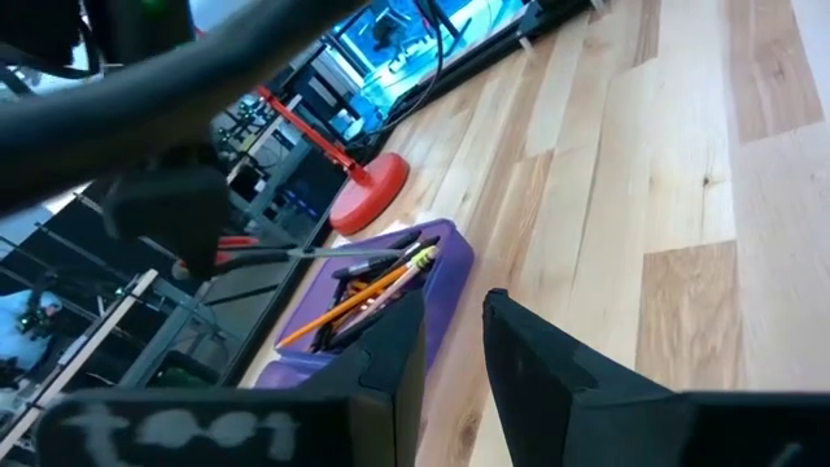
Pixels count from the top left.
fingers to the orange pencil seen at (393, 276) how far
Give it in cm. 27.4
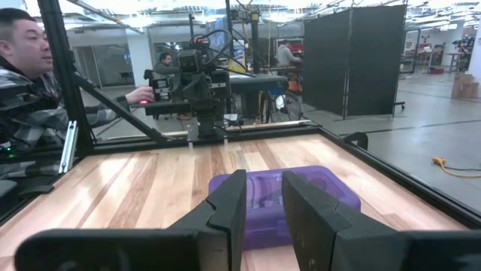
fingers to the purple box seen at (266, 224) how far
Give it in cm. 24.4
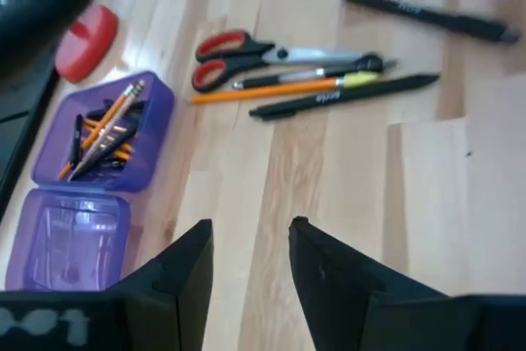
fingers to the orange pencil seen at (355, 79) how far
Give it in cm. 18.7
